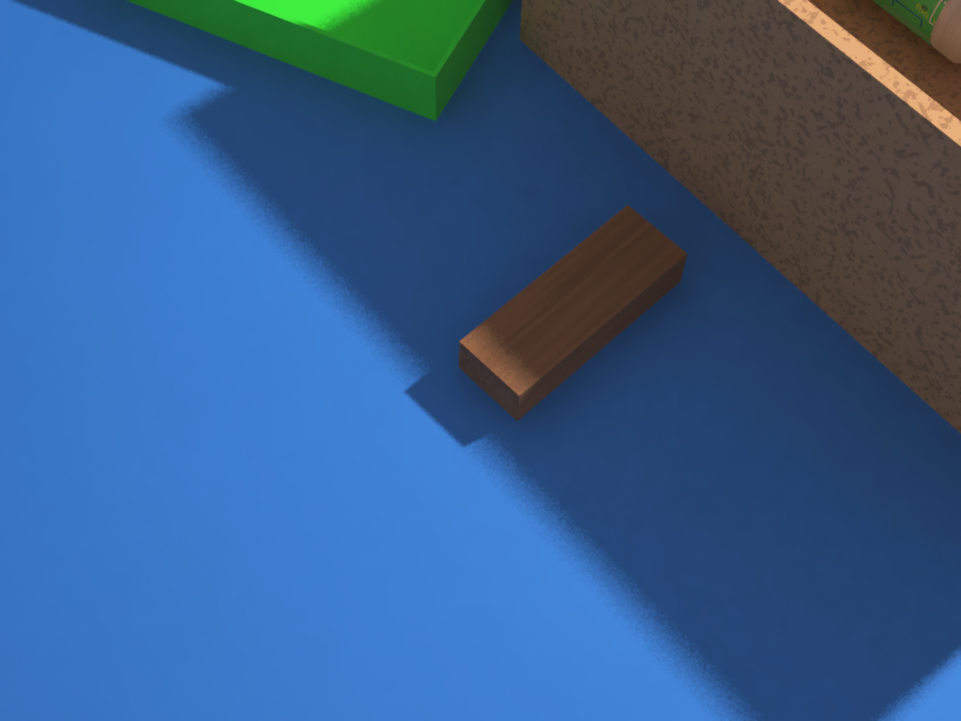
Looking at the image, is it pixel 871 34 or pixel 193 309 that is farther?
pixel 871 34

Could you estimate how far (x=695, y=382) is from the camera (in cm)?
53.9

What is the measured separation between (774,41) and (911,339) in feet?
0.389

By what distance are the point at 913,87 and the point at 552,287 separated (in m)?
0.147

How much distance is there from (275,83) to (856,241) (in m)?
0.248

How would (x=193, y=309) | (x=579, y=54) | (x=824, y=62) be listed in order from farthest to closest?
(x=579, y=54)
(x=193, y=309)
(x=824, y=62)

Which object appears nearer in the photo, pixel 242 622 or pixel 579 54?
pixel 242 622

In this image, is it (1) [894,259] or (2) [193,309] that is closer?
(1) [894,259]

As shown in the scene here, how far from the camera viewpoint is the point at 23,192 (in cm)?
57.6

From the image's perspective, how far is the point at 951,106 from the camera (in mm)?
604

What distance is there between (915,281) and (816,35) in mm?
93

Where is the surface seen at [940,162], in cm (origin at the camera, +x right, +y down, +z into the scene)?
(14.4, -6.2, 45.6)

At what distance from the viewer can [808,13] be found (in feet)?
1.543

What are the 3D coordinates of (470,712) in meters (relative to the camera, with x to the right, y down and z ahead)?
(-0.003, 0.115, 0.476)

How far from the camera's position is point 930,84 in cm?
60.9

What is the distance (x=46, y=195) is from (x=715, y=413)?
27.4 centimetres

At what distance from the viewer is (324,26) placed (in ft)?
2.030

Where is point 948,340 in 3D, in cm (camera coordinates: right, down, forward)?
(16.2, -0.7, 50.5)

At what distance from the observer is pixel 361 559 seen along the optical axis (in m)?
0.502

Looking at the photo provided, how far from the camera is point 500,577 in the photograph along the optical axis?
0.499 metres

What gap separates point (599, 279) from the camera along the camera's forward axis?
53.8 cm

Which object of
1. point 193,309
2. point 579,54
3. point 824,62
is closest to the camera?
point 824,62

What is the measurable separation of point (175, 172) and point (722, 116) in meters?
0.216
